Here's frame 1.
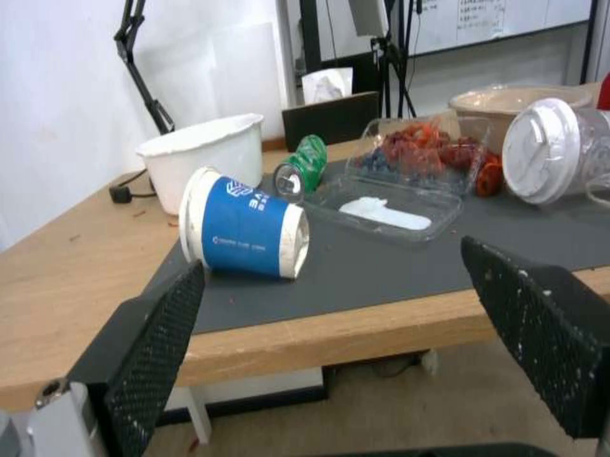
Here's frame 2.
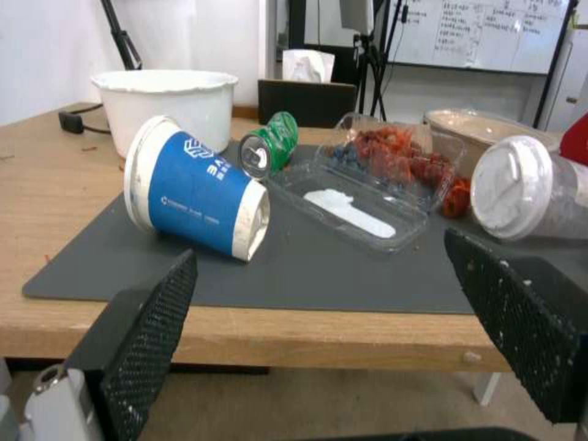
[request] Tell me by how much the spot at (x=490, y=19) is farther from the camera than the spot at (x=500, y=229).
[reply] 2025 millimetres
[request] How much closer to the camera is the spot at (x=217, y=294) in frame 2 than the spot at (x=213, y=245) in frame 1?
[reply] 66 millimetres
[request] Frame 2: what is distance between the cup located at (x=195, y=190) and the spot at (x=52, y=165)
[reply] 337 millimetres
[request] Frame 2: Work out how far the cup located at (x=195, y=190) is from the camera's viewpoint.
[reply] 262 millimetres
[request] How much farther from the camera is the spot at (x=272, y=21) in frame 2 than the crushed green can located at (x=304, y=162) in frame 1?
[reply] 314 millimetres
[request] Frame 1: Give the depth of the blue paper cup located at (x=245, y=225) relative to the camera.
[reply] 305 millimetres
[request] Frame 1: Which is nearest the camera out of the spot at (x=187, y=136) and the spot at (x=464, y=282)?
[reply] the spot at (x=464, y=282)
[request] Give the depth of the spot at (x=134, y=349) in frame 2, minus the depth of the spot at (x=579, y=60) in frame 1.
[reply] -2579 millimetres
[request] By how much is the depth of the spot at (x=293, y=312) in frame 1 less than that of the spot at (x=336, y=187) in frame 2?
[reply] 143 millimetres
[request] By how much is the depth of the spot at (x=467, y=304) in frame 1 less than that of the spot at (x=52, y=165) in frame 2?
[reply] 198 millimetres
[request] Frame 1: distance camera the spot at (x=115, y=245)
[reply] 479 millimetres
